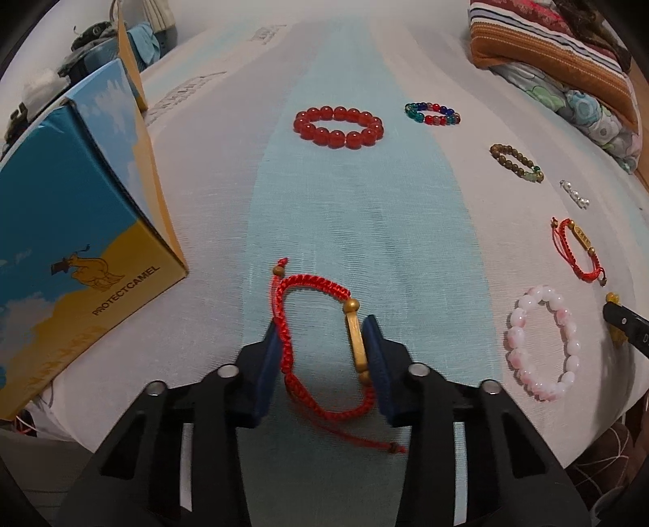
I want the one farther from the camera, point <331, 197> or point <344, 382>. Use a full sentence.
Answer: Comparing how far point <331, 197> and point <344, 382> are from the camera, the farther is point <331, 197>.
Judging from the image, how far is point <150, 262> from point <218, 144>? Roughly is fine. Tell me briefly.
Answer: Going straight from point <150, 262> to point <218, 144> covers 142mm.
Check whether point <478, 368> lies at a greater depth than point <218, 144>. Return a boolean.
Answer: false
Of point <342, 310> and point <194, 182>, which has the smaller depth? Use a full sentence.
Answer: Out of point <342, 310> and point <194, 182>, closest to the camera is point <342, 310>.
At what distance from the camera does point <150, 262> appear? Roughly is fine. Tell me briefly.
Answer: From the viewpoint of this photo, point <150, 262> is 106mm away.
How far from point <342, 310> is point <331, 197>? Roughly is fine. Use a full sentence.
Answer: The segment joining point <331, 197> and point <342, 310> has a length of 75mm.
